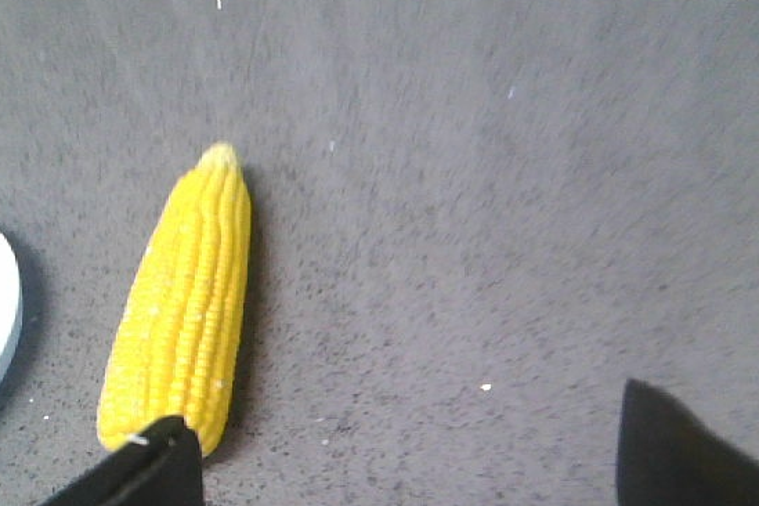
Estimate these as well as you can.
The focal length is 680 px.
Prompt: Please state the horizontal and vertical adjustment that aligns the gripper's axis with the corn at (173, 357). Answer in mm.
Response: left 96 millimeters, down 58 millimeters

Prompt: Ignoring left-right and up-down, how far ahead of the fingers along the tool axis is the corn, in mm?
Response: 149 millimeters

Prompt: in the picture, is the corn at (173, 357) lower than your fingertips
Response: no

